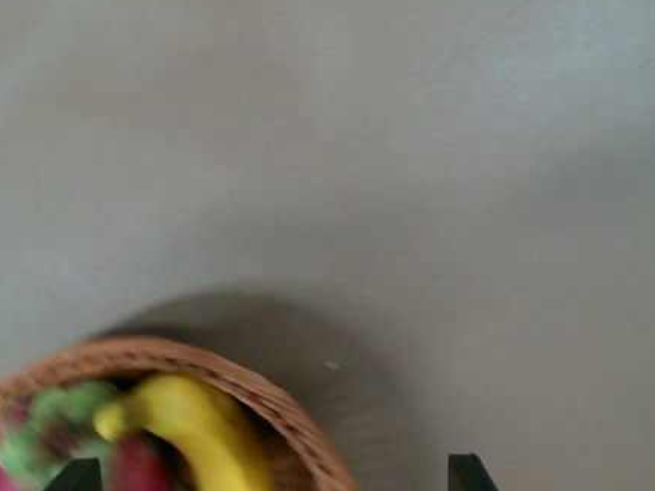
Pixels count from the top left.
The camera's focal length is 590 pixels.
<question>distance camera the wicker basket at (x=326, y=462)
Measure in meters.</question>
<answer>Approx. 0.305m.</answer>
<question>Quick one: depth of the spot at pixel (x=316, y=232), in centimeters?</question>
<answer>Approx. 35.0cm.</answer>
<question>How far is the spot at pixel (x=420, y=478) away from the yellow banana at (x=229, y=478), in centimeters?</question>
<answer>Approx. 12.3cm.</answer>
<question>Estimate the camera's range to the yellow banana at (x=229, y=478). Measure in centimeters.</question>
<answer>Approx. 32.0cm.</answer>
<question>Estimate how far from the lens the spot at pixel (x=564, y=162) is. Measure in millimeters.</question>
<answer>Approx. 326mm.</answer>
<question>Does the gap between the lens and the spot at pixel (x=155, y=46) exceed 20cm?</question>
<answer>Yes.</answer>
